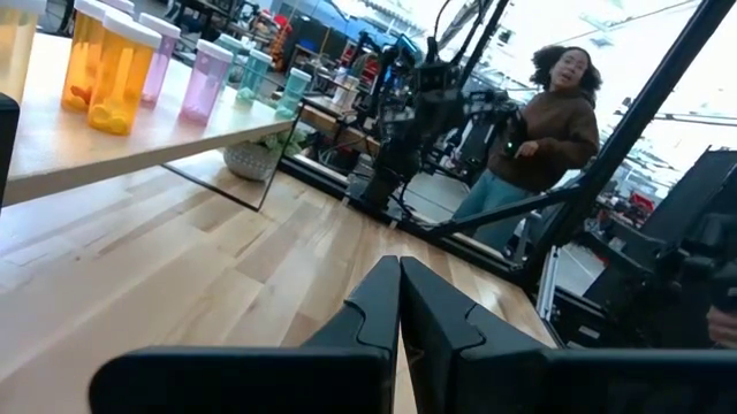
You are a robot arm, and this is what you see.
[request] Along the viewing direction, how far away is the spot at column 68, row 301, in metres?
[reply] 0.272 m
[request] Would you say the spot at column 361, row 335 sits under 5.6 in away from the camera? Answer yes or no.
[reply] Yes
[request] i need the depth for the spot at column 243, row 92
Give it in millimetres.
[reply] 461 mm
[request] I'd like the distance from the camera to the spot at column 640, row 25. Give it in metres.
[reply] 3.713 m
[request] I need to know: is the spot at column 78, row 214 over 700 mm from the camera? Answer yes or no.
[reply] No
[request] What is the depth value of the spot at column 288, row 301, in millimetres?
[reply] 392 mm
